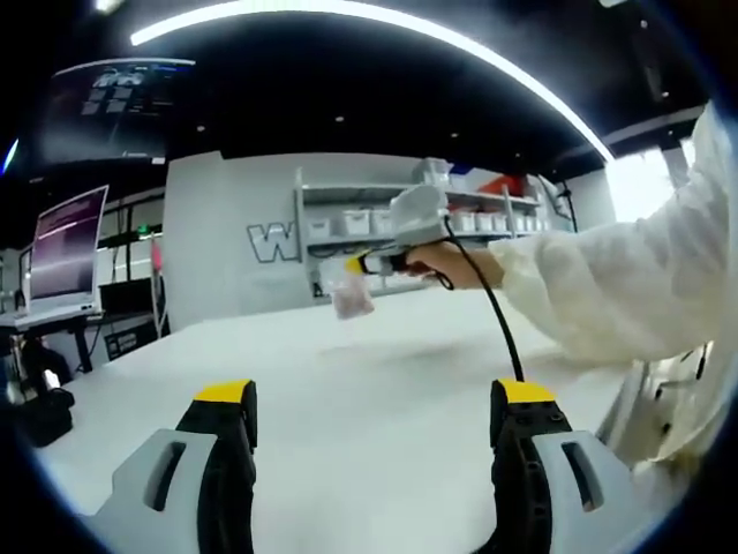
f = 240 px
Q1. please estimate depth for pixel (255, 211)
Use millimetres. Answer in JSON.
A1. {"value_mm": 2509}

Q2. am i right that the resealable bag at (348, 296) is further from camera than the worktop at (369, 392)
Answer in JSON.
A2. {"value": true}

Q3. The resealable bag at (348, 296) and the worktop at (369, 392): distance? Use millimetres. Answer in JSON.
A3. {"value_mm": 191}

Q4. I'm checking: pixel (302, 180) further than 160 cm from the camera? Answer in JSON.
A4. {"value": true}

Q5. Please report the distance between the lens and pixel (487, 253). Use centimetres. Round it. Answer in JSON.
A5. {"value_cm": 28}

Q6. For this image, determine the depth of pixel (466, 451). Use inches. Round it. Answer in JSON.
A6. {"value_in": 5}

